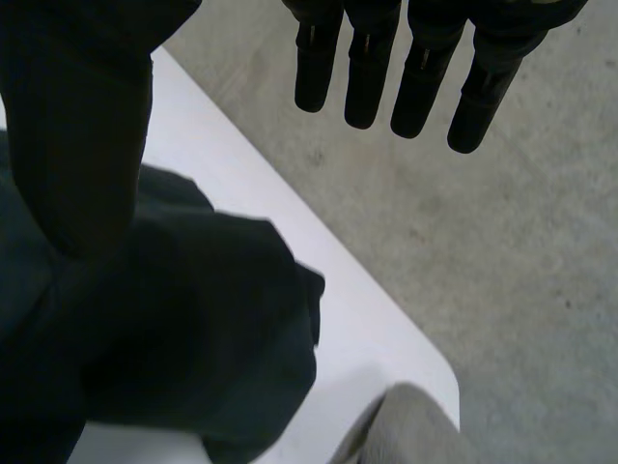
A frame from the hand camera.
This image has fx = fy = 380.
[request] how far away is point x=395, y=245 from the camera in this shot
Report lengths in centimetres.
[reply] Depth: 63.2 cm.
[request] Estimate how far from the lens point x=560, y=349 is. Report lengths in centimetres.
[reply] I'd say 56.6 cm.
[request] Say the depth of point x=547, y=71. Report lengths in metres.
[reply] It's about 0.465 m away.
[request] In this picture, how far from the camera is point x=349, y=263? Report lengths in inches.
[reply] Estimated at 24.4 in.
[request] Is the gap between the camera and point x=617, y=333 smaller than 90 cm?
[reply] Yes
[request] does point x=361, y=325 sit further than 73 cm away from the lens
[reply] No
